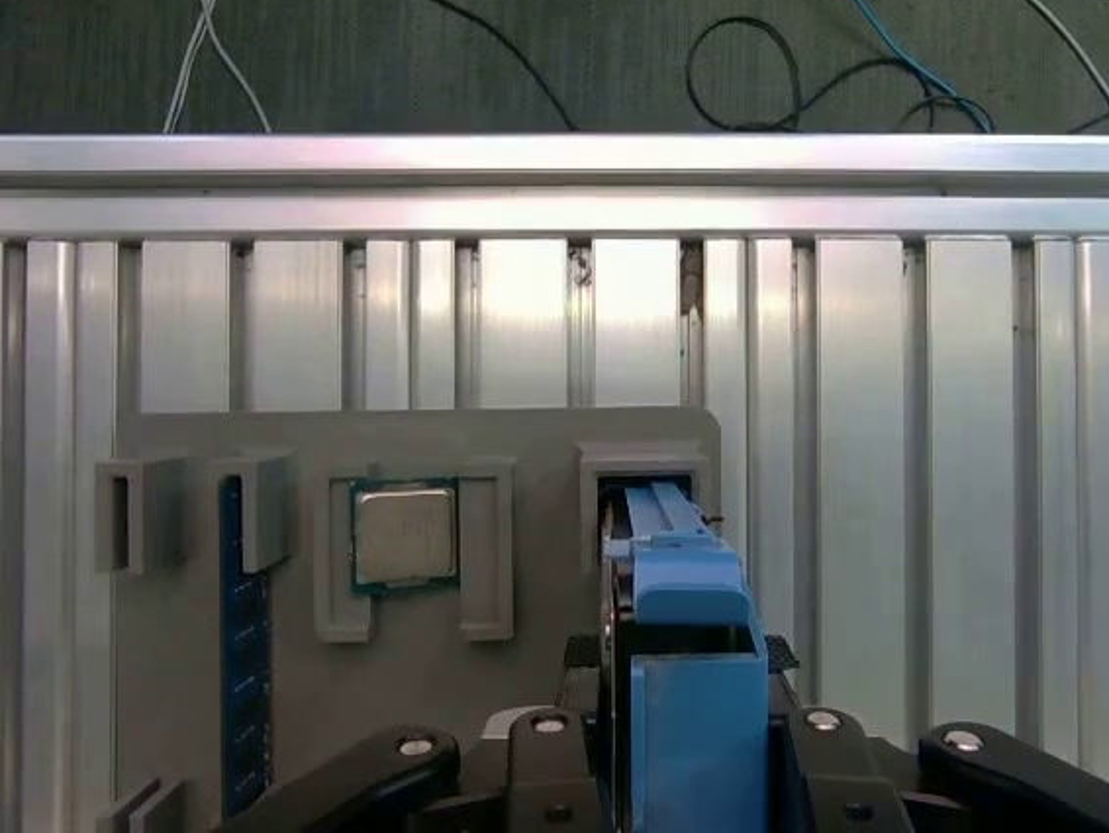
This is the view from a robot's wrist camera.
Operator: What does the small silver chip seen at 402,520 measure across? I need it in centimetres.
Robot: I'd put it at 3.2cm.
